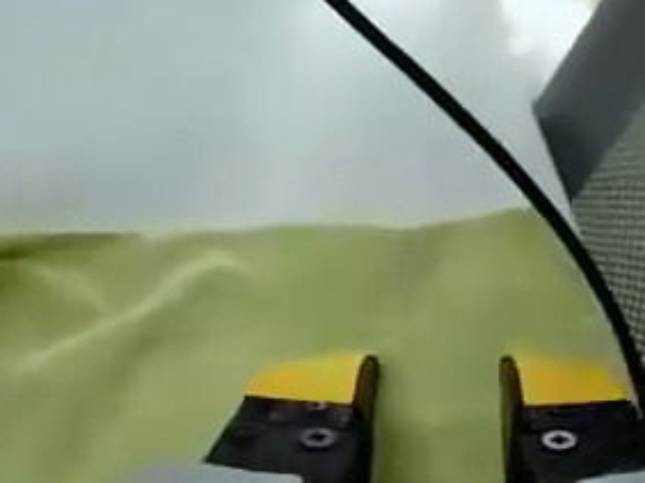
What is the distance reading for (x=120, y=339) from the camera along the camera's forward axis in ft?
0.471

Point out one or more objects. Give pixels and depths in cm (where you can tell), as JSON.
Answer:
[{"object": "white table", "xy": [197, 76], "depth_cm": 24.9}, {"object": "black cable", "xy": [387, 44]}, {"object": "yellow-green garment", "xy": [197, 328], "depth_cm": 14.5}]

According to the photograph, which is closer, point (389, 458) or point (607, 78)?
point (389, 458)

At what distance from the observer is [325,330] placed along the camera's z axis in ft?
0.459

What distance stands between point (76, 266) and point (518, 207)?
0.536 feet

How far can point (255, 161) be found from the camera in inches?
7.67

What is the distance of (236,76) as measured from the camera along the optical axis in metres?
0.244

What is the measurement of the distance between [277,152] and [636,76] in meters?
0.155

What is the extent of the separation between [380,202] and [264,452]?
10.9cm

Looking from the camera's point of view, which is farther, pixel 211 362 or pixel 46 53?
pixel 46 53

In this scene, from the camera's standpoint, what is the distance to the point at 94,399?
13.0 centimetres

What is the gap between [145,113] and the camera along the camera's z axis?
22.9 cm

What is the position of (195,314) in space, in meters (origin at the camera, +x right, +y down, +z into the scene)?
(-0.040, 0.024, 0.148)

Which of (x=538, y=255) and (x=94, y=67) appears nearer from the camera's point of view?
(x=538, y=255)

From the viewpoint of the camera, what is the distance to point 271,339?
140mm

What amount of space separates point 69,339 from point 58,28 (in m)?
0.306

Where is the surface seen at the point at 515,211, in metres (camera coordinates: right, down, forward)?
(0.067, -0.009, 0.160)

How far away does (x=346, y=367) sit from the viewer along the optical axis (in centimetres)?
11.3
